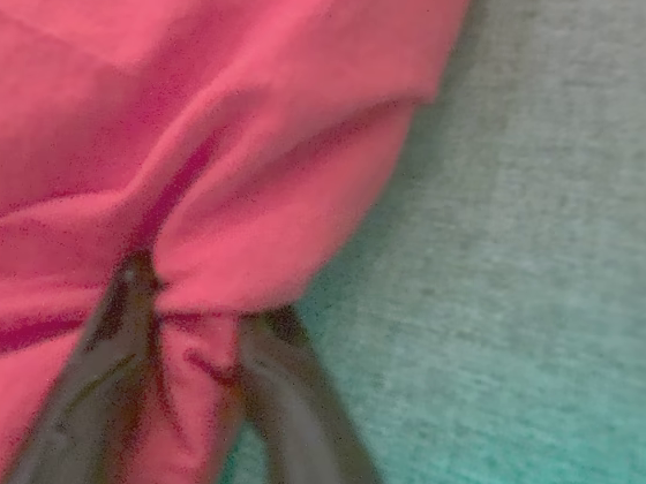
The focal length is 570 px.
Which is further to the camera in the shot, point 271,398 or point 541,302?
point 541,302

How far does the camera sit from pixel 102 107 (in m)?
0.091

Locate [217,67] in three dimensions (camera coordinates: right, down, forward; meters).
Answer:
(-0.017, -0.029, 0.091)

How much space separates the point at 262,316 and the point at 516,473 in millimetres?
40

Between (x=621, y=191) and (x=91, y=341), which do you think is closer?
(x=91, y=341)

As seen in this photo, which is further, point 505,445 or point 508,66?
point 508,66

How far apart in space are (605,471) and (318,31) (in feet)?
0.234

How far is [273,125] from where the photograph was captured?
0.083 metres

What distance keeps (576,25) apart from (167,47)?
0.074m

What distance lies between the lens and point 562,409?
87 mm

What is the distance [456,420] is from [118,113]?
0.071 metres

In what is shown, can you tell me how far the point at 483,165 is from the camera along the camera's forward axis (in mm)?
104

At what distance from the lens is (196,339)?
3.30 inches

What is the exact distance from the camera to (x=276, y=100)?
8.3cm

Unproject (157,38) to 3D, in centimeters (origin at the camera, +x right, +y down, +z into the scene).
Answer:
(-2.7, -3.4, 8.9)

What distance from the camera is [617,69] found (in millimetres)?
108

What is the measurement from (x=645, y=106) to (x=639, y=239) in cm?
2.4

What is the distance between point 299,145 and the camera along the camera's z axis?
88mm

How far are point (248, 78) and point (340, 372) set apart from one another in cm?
4.8

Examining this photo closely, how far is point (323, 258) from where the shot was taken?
0.292 ft

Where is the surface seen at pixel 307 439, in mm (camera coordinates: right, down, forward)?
(-2, 23, 67)
